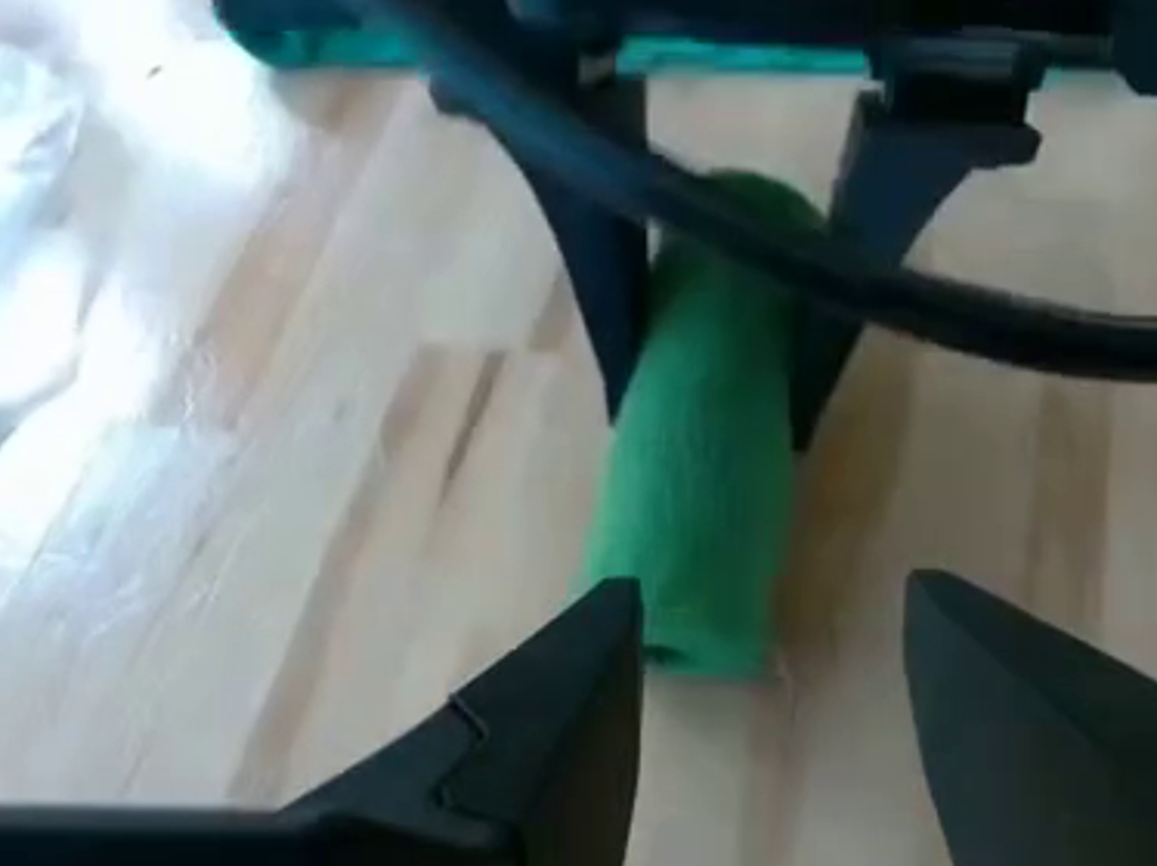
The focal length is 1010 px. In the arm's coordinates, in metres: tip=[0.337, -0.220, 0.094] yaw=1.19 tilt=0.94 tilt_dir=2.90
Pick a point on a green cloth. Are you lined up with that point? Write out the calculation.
Green cloth: pixel (688, 533)
Going straight down, the gripper lands at: (822, 831)
Offset right in the image ≈ -0.019 m
Offset up in the image ≈ 0.046 m
Image right, in the arm's axes = (cos(yaw), sin(yaw)) = (cos(1.19), sin(1.19)) = (0.372, 0.928)
Image up, in the arm's axes = (-sin(yaw), cos(yaw)) = (-0.928, 0.372)
Move = offset right × image right + offset up × image up = -0.019 × (0.372, 0.928) + 0.046 × (-0.928, 0.372) = (-0.050, -0.001) m
Goal = tip + move = (0.337, -0.220) + (-0.050, -0.001) = (0.287, -0.221) m
Distance to move = √((-0.050)² + (-0.001)²) = 0.050 m
Lined up (within 0.02 m)? 0.050 ≥ 0.02, so no
